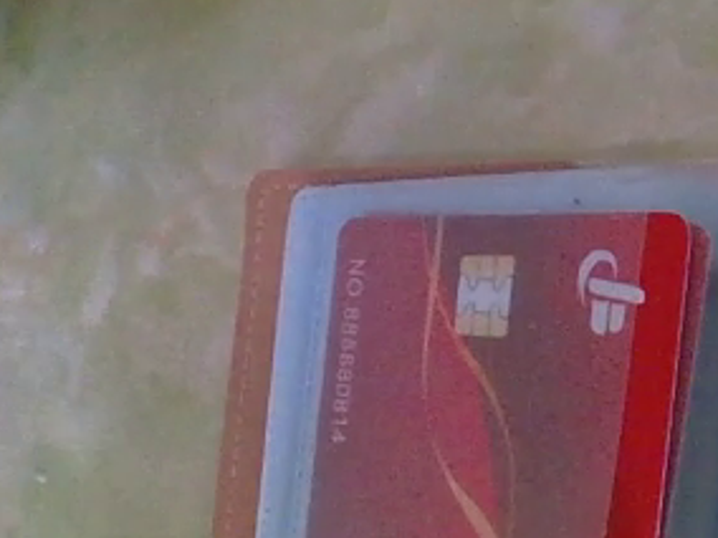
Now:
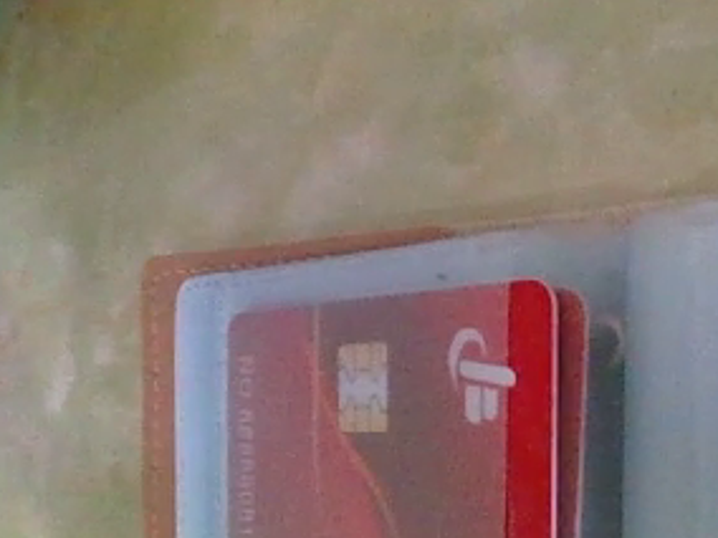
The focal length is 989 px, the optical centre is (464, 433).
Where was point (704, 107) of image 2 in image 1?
out of view
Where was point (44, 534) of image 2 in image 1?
[75, 438]
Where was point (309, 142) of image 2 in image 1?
[372, 73]
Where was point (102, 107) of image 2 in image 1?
[156, 35]
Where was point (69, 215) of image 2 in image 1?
[116, 136]
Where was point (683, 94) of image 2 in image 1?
out of view
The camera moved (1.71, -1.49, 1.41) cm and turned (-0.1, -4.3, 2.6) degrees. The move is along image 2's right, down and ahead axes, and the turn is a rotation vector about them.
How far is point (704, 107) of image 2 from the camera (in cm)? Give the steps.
Same point in image 1: out of view, so can't triangulate
Depth by eye ≈ 10.8 cm
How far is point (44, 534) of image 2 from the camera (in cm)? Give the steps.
Same point in image 1: (75, 438)
Lens distortion: small
Without the rotation = (75, 438) rotated by (0.1, 4.3, -2.6) degrees = (159, 452)
Parallax in x = 159 − 44 = 115 px
Pixels from centre = 159 − 464 = -305 px
Depth = (focal length × move right − pixels from centre × move ahead) ÷ parallax = (989 × 1.71 − (-305) × 1.41) ÷ 115 = (1691.19 − (-430.05)) ÷ 115 = 2121.24 ÷ 115 = 18.4 cm
